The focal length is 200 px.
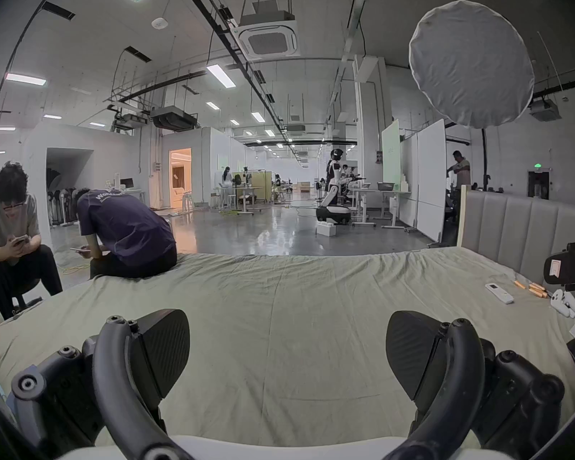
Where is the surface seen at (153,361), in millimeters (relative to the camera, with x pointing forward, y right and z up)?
(69, -62, -62)

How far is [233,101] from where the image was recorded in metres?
6.535

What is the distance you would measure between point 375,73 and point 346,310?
7.201 metres

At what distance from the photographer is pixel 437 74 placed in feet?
2.473

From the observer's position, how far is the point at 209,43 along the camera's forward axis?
3.463 meters

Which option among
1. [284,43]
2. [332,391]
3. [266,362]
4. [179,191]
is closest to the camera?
[332,391]

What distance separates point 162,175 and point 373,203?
735.5 cm

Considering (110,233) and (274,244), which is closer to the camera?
(110,233)

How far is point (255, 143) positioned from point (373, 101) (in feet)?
15.079

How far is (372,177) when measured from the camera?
5501mm

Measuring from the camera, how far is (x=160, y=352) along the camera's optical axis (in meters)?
0.076

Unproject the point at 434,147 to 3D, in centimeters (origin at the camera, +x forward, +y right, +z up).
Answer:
(231.7, 215.4, 117.7)

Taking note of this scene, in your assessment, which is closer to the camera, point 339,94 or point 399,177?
point 399,177

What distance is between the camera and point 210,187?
6.675m

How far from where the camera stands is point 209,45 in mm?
3538

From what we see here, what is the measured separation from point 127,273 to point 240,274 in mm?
528

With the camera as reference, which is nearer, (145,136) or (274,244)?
(274,244)

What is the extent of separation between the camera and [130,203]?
79.4cm

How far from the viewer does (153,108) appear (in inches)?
211.66

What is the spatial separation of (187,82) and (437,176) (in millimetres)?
7761

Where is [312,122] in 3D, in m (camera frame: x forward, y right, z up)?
(7.318, 0.997, 4.223)

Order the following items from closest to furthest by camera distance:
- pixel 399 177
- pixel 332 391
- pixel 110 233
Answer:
1. pixel 332 391
2. pixel 110 233
3. pixel 399 177

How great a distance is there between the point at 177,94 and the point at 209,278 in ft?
25.232
